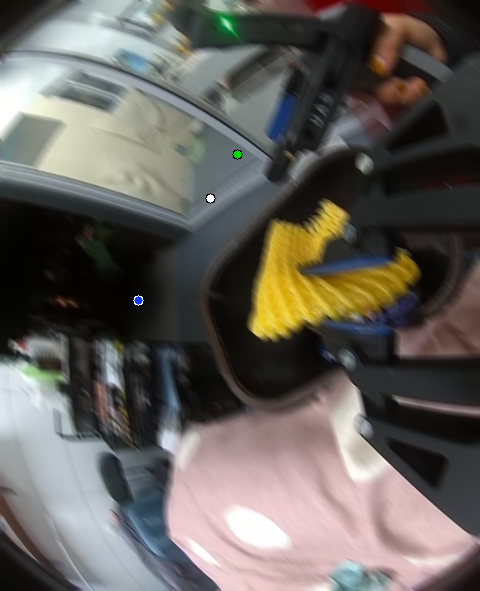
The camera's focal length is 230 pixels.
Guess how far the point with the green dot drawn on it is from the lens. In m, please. Its depth is about 1.33 m.
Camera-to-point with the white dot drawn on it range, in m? 1.38 m.
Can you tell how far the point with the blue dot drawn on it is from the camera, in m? Its depth is about 2.30 m.
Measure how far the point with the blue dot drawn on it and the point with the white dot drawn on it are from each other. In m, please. I get 1.49 m.
